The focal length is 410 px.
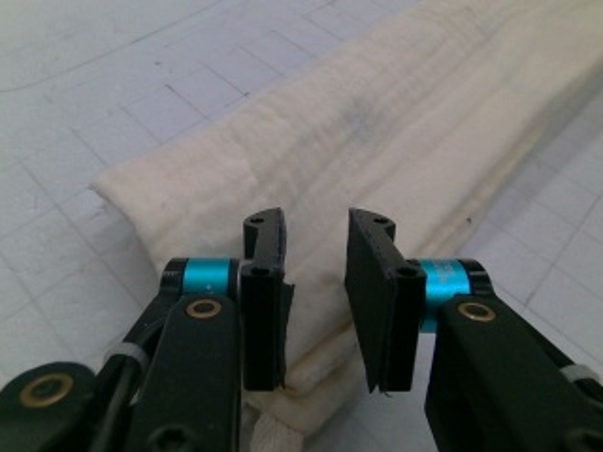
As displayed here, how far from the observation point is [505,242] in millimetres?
135

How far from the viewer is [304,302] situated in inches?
3.85

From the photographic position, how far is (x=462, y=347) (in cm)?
6.3

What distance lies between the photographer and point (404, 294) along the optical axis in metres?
0.07

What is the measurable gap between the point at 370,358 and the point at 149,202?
64mm

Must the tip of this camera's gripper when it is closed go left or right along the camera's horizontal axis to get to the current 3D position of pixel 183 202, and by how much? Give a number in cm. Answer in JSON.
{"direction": "left", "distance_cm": 3.3}

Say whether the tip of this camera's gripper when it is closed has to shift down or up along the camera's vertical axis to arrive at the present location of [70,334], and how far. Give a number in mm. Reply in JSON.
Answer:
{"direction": "down", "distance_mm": 21}

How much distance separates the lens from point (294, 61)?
175 mm

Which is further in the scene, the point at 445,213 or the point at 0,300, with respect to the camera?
the point at 445,213

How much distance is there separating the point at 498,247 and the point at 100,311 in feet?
0.40

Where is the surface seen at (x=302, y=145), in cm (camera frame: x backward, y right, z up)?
(-13.9, 0.0, 2.7)

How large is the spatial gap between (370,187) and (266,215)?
4.6cm

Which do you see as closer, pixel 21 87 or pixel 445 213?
pixel 445 213

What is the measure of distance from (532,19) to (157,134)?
18.7cm

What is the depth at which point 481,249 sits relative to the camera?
0.13 meters

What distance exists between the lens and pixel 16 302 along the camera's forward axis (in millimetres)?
104

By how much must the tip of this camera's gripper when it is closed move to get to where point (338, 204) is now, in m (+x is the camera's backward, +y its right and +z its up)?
(-0.008, 0.008, 0.014)

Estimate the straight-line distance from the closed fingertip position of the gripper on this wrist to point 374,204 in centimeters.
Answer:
2.5

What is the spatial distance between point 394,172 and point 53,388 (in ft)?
0.36

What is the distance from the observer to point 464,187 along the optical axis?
142 millimetres

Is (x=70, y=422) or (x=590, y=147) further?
(x=590, y=147)

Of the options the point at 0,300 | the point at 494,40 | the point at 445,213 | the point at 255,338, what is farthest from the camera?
the point at 494,40

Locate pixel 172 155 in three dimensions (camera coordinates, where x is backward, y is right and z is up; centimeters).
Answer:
(-11.9, -3.8, 2.1)

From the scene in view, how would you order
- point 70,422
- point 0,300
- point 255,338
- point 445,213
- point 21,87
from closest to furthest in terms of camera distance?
point 70,422 → point 255,338 → point 0,300 → point 445,213 → point 21,87

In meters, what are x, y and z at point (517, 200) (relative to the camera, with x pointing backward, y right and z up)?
(-0.146, 0.074, 0.009)

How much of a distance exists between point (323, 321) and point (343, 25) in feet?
0.51

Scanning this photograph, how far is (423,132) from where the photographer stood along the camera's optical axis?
0.16 metres
